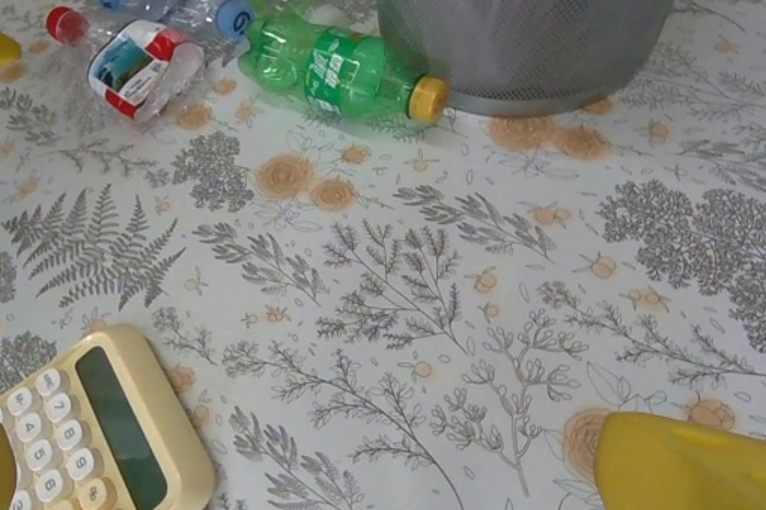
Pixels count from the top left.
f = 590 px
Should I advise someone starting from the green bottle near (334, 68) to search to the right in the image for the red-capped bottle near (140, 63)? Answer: no
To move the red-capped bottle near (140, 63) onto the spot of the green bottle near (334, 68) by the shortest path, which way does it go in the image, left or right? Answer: right
